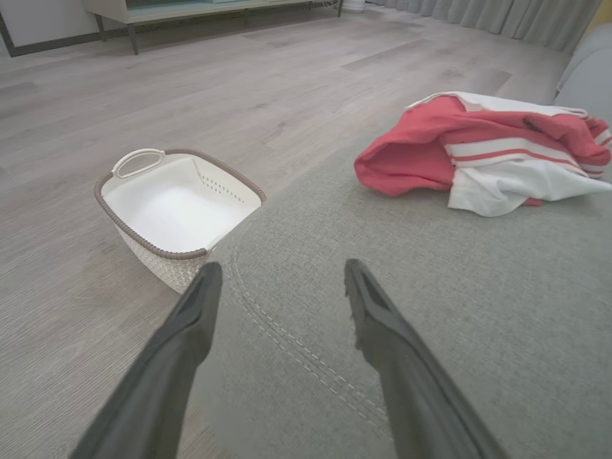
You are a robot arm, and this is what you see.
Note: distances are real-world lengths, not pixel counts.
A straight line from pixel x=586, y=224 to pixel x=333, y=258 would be 7.9 in long.
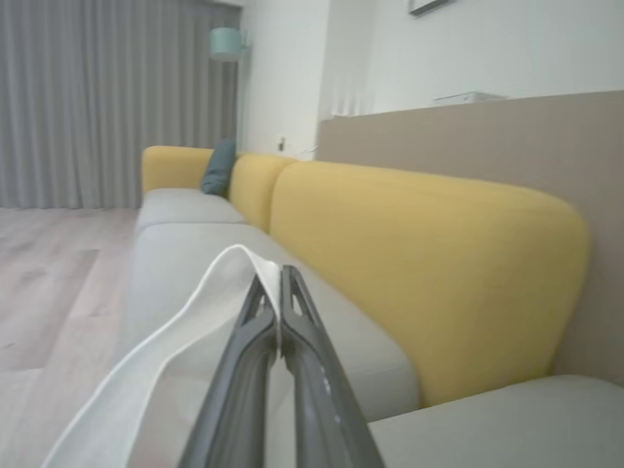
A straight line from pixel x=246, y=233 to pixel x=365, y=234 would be 23.4 in long.
